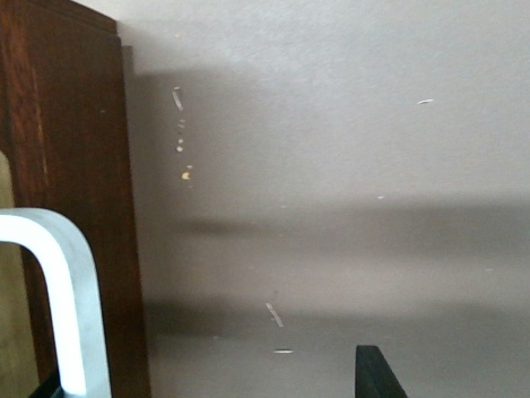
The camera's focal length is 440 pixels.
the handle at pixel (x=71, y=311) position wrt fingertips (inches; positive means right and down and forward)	-1.5, -1.3, -1.8
